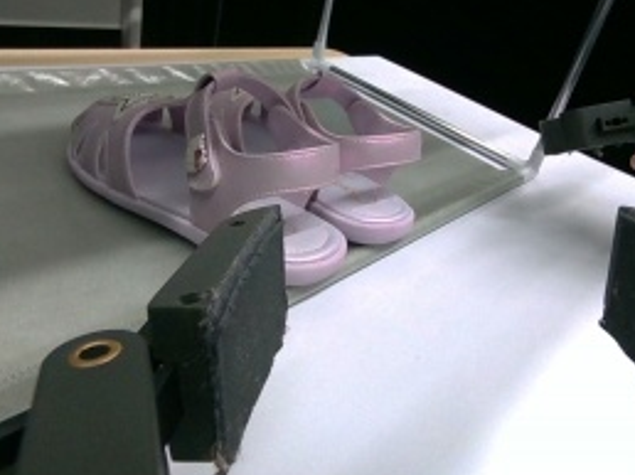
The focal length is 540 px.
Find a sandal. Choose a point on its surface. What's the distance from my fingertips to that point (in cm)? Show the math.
Where the fingertips would meet: at (449, 237), depth ~ 11.2 cm
Sandal: at (195, 158), depth ~ 22.3 cm
Ahead = object depth - fingertip depth = 22.3 - 11.2 = 11.1 cm
Right of the fingertips ~ -9.6 cm
Down from the fingertips ~ -2.6 cm
Distance = sqrt(ahead**2 + right**2 + down**2) = sqrt(11.1**2 + (-9.6)**2 + (-2.6)**2) = 14.9 cm
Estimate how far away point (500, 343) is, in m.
0.257
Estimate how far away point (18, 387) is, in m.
0.168
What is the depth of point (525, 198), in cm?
42.0
